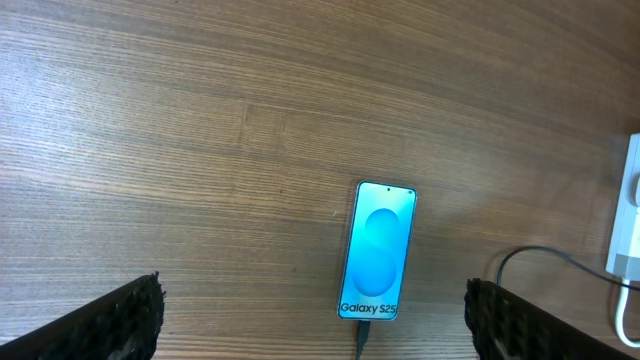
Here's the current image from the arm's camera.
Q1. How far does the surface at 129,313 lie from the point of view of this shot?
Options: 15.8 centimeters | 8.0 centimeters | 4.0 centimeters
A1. 8.0 centimeters

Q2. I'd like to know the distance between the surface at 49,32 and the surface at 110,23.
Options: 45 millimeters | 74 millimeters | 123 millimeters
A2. 45 millimeters

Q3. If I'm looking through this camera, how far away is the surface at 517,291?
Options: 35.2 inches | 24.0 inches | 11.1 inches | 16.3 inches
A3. 16.3 inches

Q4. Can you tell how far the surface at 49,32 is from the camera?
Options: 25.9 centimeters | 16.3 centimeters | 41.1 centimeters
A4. 25.9 centimeters

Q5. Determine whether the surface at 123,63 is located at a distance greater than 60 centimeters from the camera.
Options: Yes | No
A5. No

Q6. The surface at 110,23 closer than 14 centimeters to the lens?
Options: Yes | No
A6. No

